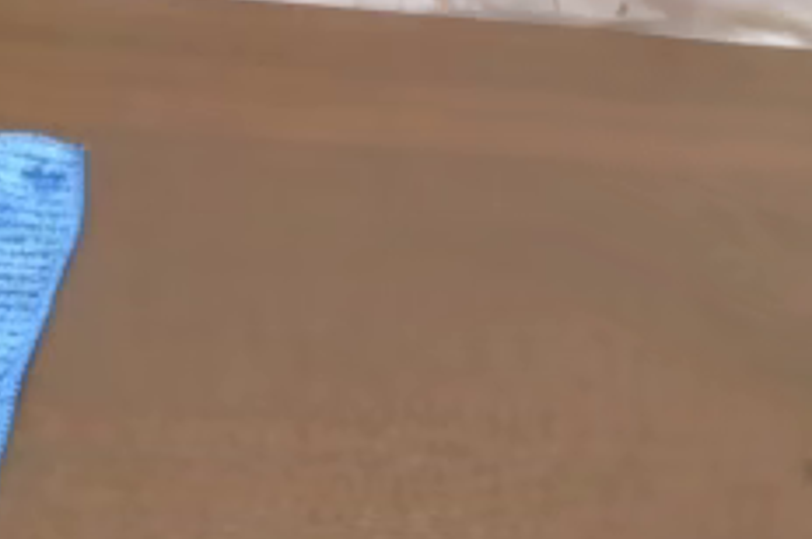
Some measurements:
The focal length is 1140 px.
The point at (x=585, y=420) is 0.0 cm above the table.
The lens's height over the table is 24.7 cm.
